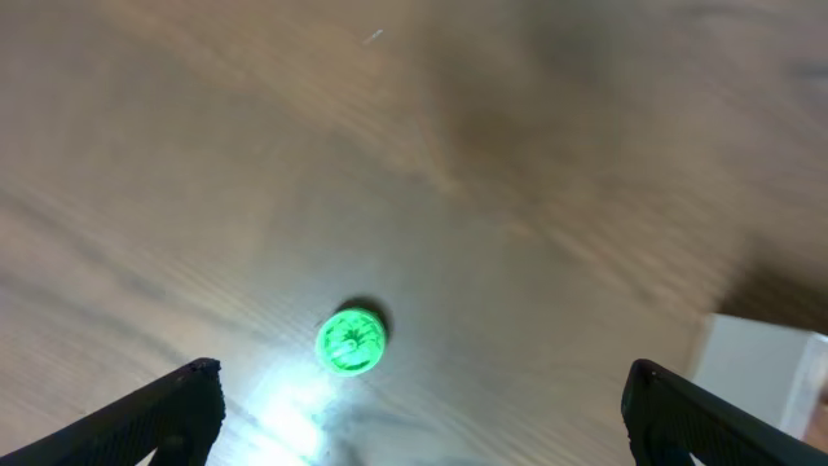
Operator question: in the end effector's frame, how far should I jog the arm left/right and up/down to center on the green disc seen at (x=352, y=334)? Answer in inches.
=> 2.0 left / 5.8 down
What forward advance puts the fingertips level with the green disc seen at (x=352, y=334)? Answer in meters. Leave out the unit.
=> 0.194
